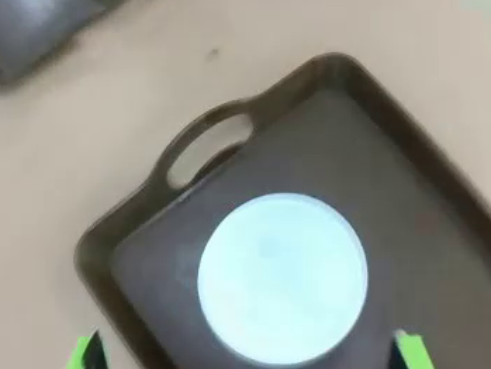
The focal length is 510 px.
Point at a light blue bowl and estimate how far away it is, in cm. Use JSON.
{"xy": [280, 279], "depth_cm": 34.4}
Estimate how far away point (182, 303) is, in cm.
39.5
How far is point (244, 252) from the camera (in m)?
0.35
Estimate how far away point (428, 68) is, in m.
0.43
